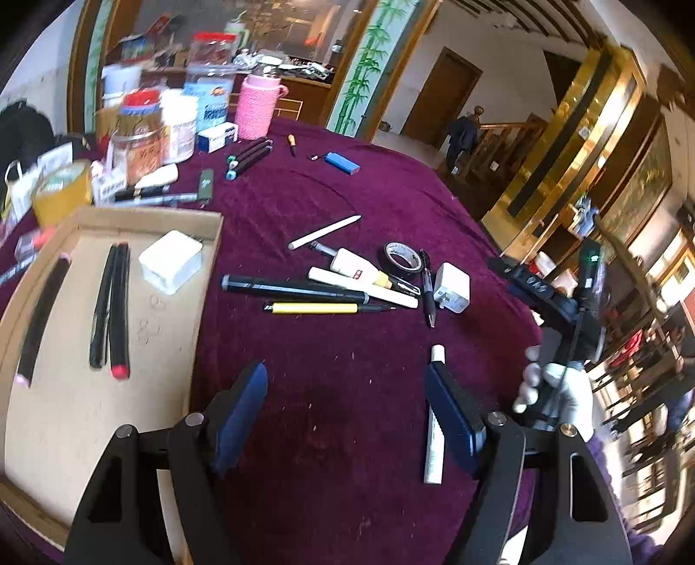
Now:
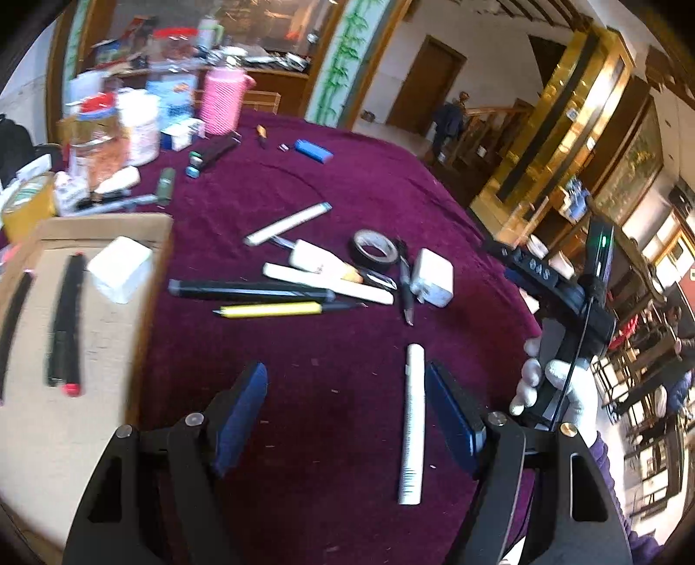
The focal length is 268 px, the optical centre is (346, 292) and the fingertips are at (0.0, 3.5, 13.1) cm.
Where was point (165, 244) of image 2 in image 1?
[216, 241]
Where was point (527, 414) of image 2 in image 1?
[529, 412]
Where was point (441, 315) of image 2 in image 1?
[458, 321]
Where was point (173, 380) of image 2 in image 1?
[220, 368]
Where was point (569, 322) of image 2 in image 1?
[564, 330]
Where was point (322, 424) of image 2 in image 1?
[357, 413]
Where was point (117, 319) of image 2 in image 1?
[166, 308]
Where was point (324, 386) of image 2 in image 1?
[359, 379]
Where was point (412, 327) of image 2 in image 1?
[434, 329]
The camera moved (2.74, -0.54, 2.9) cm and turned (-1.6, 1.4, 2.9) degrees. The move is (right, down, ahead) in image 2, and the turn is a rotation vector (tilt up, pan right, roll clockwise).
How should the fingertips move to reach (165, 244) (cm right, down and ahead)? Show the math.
Match in image 1: (216, 241)
Lens distortion: too large to triangulate
Depth by eye ≈ 18.8 cm
Right of the camera ≈ -15.4 cm
Down from the camera ≈ -4.1 cm
From the fingertips = (right, down, depth) - fingertips = (-15.4, -4.1, 18.8) - (0.0, 3.5, 13.1) = (-15.4, -7.6, 5.7) cm
Between the fingers? no
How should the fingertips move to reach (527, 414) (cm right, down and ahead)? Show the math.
Match in image 1: (529, 412)
Lens distortion: significant, but it mostly cancels in the depth
With the camera's turn undone = (529, 412) rotated by (1.6, -1.4, -2.9) degrees = (523, 392)
Parallax in y = 392 - 414 = -22 px
Pixels from centre = 392 - 292 = 100 px
Depth = (focal length · move down - pixels from centre · move ahead) / parallax = (268 · (-0.54) - 100 · 2.9) / (-22) = (-144.72 - 290) / (-22) = -434.72 / (-22) = 19.8 cm
Right of the camera ≈ 18.0 cm
Down from the camera ≈ 12.0 cm
From the fingertips = (right, down, depth) - fingertips = (18.0, 12.0, 19.8) - (0.0, 3.5, 13.1) = (18.0, 8.5, 6.7) cm
Between the fingers? no
